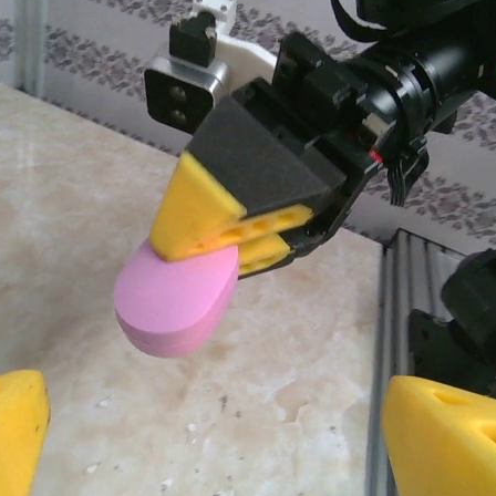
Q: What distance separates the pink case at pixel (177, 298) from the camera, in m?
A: 0.162 m
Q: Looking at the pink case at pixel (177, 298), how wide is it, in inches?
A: 1.7 in
